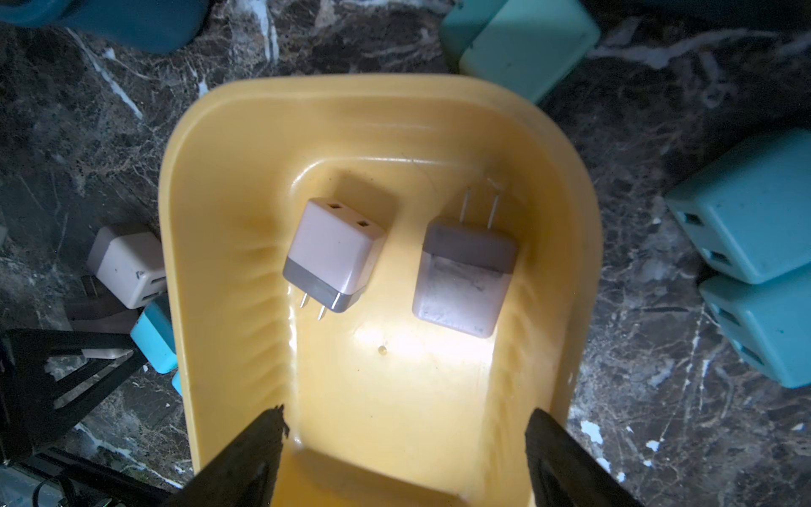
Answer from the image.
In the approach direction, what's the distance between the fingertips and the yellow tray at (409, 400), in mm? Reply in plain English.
62 mm.

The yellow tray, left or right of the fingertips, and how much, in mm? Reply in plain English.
4 mm to the right, more or less.

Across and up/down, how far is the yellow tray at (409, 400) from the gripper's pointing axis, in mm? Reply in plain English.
You'd move 4 mm to the right and 68 mm down.

